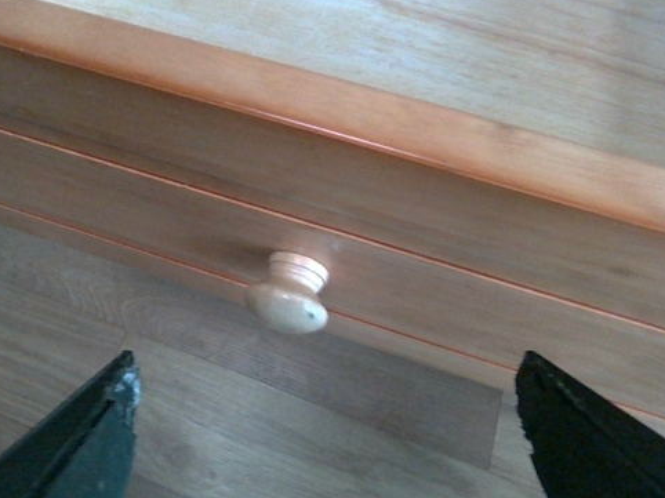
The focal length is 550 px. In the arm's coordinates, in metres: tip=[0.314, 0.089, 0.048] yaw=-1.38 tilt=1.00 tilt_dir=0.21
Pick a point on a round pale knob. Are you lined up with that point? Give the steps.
Round pale knob: at (286, 302)
Going straight down, the gripper lands at: (290, 489)
Offset right in the image ≈ -0.005 m
Offset up in the image ≈ 0.029 m
Image right, in the arm's axes = (cos(yaw), sin(yaw)) = (cos(-1.38), sin(-1.38)) = (0.190, -0.982)
Image up, in the arm's axes = (-sin(yaw), cos(yaw)) = (0.982, 0.190)
Move = offset right × image right + offset up × image up = -0.005 × (0.190, -0.982) + 0.029 × (0.982, 0.190) = (0.028, 0.010) m
Target = tip + move = (0.314, 0.089) + (0.028, 0.010) = (0.342, 0.099) m
Length of the move = √(0.028² + 0.010²) = 0.030 m
Lined up (within 0.02 m)? 0.030 ≥ 0.02, so no
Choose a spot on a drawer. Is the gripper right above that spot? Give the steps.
Drawer: at (389, 289)
Going straight down, the gripper lands at: (290, 489)
Offset right in the image ≈ 0.025 m
Offset up in the image ≈ 0.036 m
Image right, in the arm's axes = (cos(yaw), sin(yaw)) = (cos(-1.38), sin(-1.38)) = (0.190, -0.982)
Image up, in the arm's axes = (-sin(yaw), cos(yaw)) = (0.982, 0.190)
Move = offset right × image right + offset up × image up = 0.025 × (0.190, -0.982) + 0.036 × (0.982, 0.190) = (0.040, -0.018) m
Target = tip + move = (0.314, 0.089) + (0.040, -0.018) = (0.354, 0.071) m
Length of the move = √(0.040² + (-0.018)²) = 0.044 m
Lined up (within 0.02 m)? 0.044 ≥ 0.02, so no
